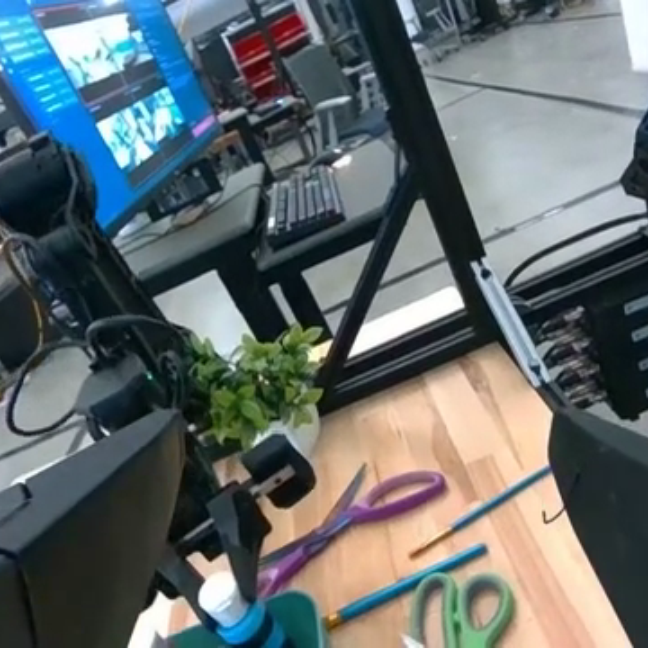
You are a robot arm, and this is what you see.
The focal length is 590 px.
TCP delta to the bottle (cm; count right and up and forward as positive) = (-6.5, -24.7, 19.7)
